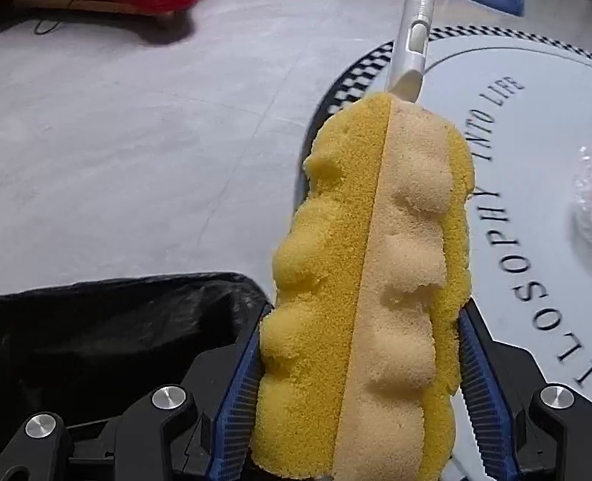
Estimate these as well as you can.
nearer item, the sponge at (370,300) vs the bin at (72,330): the sponge
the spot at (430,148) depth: 11 cm
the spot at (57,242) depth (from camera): 74 cm
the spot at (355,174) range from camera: 11 cm
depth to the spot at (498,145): 35 cm
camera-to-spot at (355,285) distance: 10 cm
